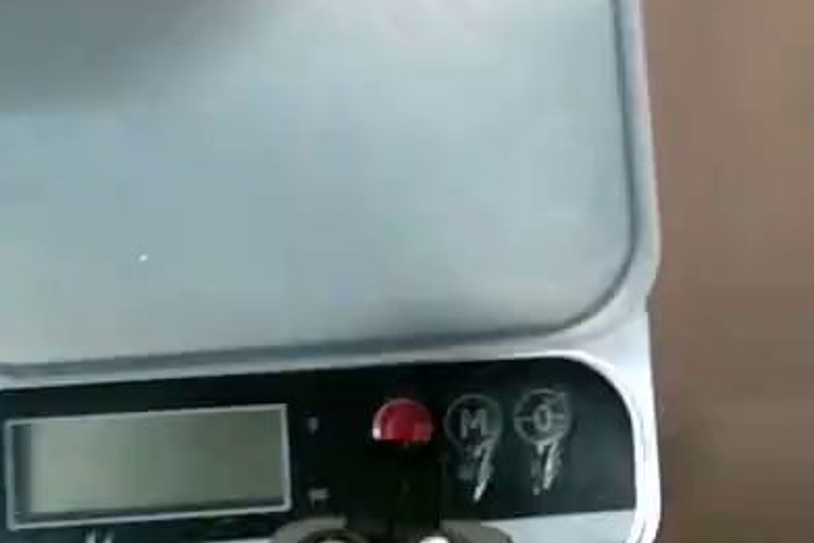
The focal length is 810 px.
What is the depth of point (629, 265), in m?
0.15
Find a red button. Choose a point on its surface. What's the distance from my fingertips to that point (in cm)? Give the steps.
Where the fingertips would meet: pixel (408, 485), depth ≈ 15.6 cm
Red button: pixel (400, 425), depth ≈ 16.3 cm
Forward = object depth − fingertip depth = 16.3 − 15.6 = 0.7 cm
Right of the fingertips ≈ -0.2 cm
Down from the fingertips ≈ -1.0 cm
Straight-line distance = √(forward² + right² + down²) = √(0.7² + (-0.2)² + (-1.0)²) = 1.2 cm
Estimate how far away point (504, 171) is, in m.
0.15
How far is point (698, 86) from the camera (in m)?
0.20
